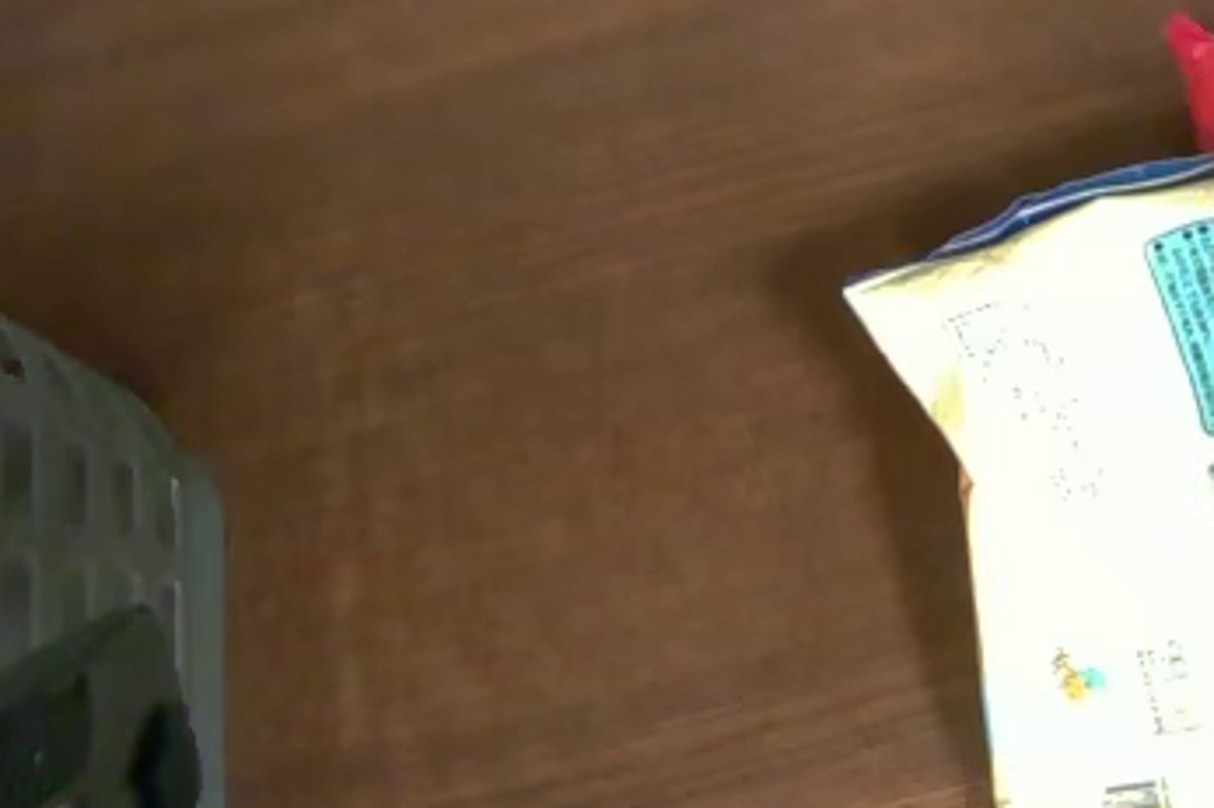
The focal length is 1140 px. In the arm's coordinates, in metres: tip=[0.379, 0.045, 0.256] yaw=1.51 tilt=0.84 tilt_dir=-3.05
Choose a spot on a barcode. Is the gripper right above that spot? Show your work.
Barcode: at (1135, 802)
Spot straight below the gripper: (887, 698)
Offset right in the picture ~ 0.067 m
Offset up in the picture ~ -0.027 m
Picture right, in the arm's axes = (cos(yaw), sin(yaw)) = (cos(1.51), sin(1.51)) = (0.061, 0.998)
Picture up, in the arm's axes = (-sin(yaw), cos(yaw)) = (-0.998, 0.061)
Move = offset right * picture right + offset up * picture up = 0.067 * (0.061, 0.998) + (-0.027) * (-0.998, 0.061) = (0.031, 0.065) m
Target = tip + move = (0.379, 0.045) + (0.031, 0.065) = (0.410, 0.110) m
Length of the move = sqrt(0.031**2 + 0.065**2) = 0.072 m
Lined up (within 0.02 m)? 0.072 >= 0.02, so no
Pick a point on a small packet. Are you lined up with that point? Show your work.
Small packet: at (1086, 334)
Spot straight below the gripper: (887, 698)
Offset right in the picture ~ 0.062 m
Offset up in the picture ~ 0.097 m
Picture right, in the arm's axes = (cos(yaw), sin(yaw)) = (cos(1.51), sin(1.51)) = (0.061, 0.998)
Picture up, in the arm's axes = (-sin(yaw), cos(yaw)) = (-0.998, 0.061)
Move = offset right * picture right + offset up * picture up = 0.062 * (0.061, 0.998) + 0.097 * (-0.998, 0.061) = (-0.093, 0.068) m
Target = tip + move = (0.379, 0.045) + (-0.093, 0.068) = (0.286, 0.113) m
Length of the move = sqrt((-0.093)**2 + 0.068**2) = 0.115 m
Lined up (within 0.02 m)? 0.115 >= 0.02, so no
